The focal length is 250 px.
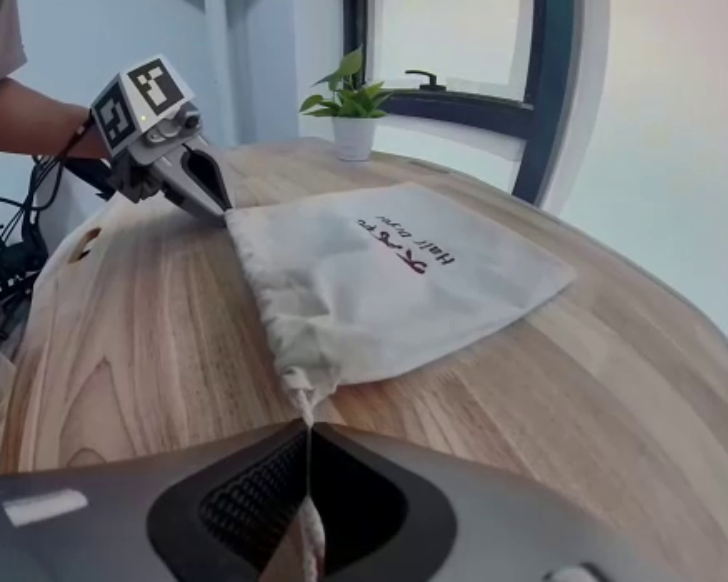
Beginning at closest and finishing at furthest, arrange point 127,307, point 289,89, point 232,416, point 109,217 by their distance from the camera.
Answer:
point 232,416, point 127,307, point 109,217, point 289,89

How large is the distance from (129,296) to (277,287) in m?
0.140

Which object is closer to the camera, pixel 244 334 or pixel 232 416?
pixel 232 416

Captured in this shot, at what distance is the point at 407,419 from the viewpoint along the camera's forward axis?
117 millimetres

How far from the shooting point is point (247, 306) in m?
0.164

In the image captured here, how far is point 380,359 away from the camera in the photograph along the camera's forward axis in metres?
0.142

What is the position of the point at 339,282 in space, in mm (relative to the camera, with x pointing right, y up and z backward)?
(-17, 6, -170)

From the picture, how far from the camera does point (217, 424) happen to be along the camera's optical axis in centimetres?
9.8

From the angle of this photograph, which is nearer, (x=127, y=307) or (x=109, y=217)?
(x=127, y=307)

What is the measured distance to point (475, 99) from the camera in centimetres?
68.8

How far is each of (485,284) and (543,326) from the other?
0.055 meters

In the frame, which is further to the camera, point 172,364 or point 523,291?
point 523,291

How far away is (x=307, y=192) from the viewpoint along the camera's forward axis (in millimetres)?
355

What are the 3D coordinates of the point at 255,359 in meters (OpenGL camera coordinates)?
(-0.061, -0.039, -0.131)

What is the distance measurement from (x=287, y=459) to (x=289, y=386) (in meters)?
0.050

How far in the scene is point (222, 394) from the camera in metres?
0.111

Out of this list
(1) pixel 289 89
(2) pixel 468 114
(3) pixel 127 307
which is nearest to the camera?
(3) pixel 127 307

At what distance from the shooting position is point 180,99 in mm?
182

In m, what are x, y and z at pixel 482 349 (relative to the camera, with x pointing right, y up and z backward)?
(0.076, -0.036, -0.156)

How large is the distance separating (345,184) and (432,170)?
0.237 meters

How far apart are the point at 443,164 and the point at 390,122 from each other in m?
0.321

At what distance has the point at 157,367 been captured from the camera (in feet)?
0.377

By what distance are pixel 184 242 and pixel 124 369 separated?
0.544 ft
